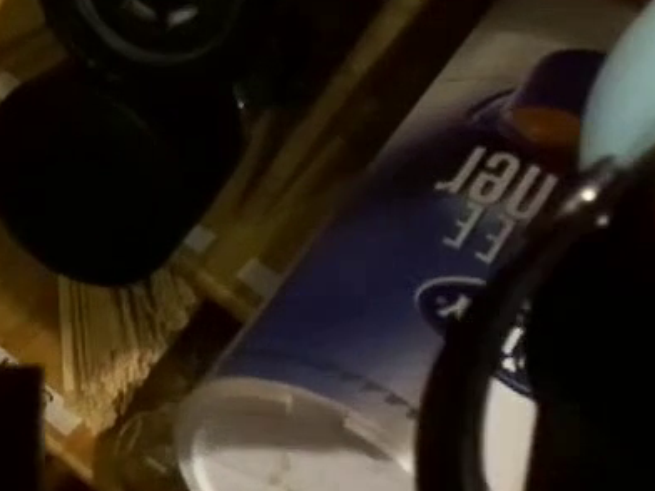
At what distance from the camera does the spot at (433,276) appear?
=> The spot at (433,276) sits about 286 millimeters away.
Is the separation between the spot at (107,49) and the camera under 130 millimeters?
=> no
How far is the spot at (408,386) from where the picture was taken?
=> 265 millimeters from the camera.
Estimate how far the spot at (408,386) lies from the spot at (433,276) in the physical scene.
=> approx 32 millimeters
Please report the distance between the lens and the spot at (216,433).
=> The spot at (216,433) sits about 286 millimeters away.
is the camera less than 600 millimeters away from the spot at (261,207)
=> yes
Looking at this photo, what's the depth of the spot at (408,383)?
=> I'd say 266 millimeters.
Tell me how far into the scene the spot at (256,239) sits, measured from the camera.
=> It's 379 millimeters away.
